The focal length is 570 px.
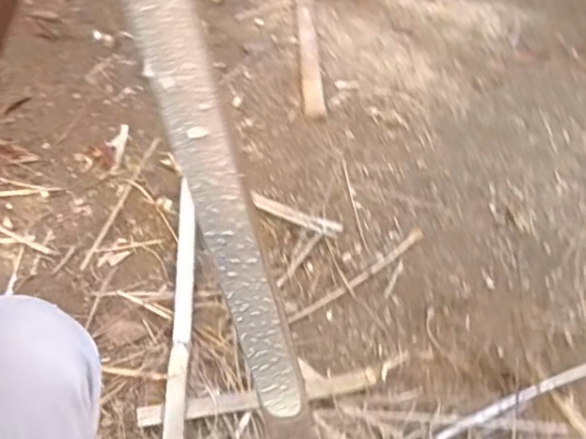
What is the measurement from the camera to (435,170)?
1.100 metres

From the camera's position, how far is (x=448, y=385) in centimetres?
81.3

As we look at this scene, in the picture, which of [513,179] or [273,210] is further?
[513,179]

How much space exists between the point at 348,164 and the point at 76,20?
732mm

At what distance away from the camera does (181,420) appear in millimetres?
707

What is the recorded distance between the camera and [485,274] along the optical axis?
947mm

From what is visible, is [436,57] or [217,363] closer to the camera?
[217,363]

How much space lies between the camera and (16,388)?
0.324 m

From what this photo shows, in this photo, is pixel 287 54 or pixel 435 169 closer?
pixel 435 169

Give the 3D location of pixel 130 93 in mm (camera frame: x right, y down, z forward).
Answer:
(-331, -256, 1144)

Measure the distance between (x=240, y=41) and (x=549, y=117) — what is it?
0.692 meters

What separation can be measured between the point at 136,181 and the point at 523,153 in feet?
2.462

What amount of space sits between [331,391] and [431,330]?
201 mm

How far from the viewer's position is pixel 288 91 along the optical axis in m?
1.195

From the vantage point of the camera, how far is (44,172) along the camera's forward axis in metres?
0.981

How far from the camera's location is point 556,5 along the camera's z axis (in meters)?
1.529

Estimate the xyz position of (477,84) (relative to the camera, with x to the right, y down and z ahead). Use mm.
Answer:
(399, -294, 1272)

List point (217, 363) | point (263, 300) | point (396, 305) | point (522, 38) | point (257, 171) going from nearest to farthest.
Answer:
point (263, 300)
point (217, 363)
point (396, 305)
point (257, 171)
point (522, 38)

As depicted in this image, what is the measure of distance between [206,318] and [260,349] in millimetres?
536

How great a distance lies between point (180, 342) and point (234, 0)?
0.944 m

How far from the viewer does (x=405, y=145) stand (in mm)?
1134

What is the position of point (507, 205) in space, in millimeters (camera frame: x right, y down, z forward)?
(388, -25, 1064)

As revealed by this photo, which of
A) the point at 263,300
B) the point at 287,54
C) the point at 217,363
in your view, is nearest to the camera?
the point at 263,300
